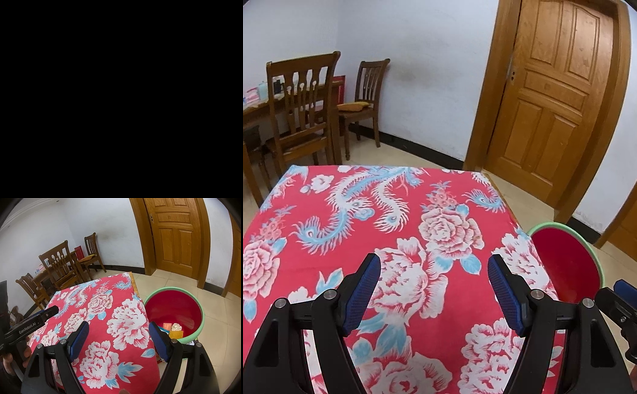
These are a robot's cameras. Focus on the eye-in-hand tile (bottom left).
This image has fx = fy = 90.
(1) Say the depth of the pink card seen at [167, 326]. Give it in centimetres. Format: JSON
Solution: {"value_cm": 43.6}
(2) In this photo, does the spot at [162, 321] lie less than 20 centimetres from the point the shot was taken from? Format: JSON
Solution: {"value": false}
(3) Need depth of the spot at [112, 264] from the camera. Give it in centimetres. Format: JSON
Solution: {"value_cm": 188.2}
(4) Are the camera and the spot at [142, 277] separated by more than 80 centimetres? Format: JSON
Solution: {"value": true}
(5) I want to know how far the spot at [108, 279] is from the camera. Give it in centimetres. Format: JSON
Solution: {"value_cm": 50.8}
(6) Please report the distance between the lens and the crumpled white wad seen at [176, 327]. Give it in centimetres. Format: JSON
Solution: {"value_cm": 41.0}
